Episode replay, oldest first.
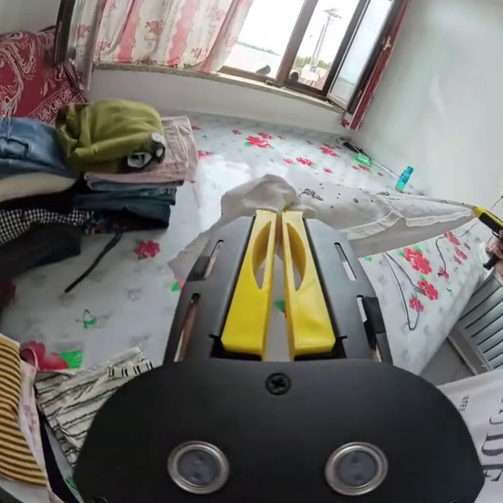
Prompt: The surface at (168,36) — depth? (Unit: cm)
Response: About 101.9 centimeters.

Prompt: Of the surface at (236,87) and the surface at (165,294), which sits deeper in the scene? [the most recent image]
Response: It's the surface at (236,87).

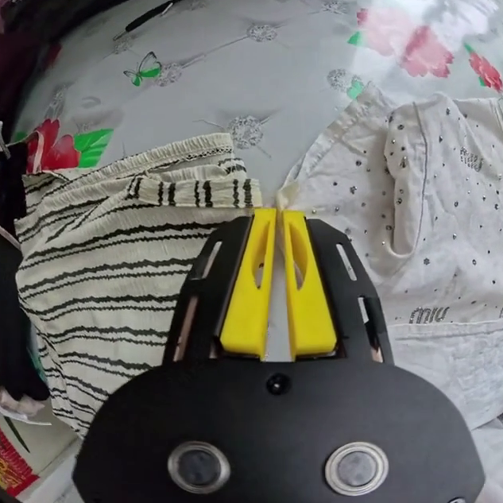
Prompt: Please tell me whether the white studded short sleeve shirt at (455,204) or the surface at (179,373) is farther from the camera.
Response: The white studded short sleeve shirt at (455,204), by depth.

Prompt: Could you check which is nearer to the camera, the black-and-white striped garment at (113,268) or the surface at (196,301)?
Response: Should be the surface at (196,301).

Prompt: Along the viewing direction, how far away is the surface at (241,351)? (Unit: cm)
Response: The camera is 6.8 centimeters from the surface at (241,351).

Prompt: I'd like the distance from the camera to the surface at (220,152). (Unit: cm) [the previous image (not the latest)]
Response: Somewhere near 120.6 centimeters.

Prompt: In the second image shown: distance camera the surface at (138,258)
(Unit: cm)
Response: Maybe 17.9 centimeters.

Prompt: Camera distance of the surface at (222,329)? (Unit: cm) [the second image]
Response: Roughly 7.1 centimeters from the viewpoint.

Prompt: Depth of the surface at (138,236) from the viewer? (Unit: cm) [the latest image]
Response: 17.7 centimeters or so.

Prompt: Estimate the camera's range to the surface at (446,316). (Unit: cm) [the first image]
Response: I'd say 73.4 centimeters.

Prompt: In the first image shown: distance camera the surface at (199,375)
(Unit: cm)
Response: The surface at (199,375) sits about 5.5 centimeters away.

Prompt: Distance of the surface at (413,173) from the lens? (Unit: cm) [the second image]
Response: Around 14.5 centimeters.

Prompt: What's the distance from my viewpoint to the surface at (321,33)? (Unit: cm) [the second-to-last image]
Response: I'd estimate 135.1 centimeters.

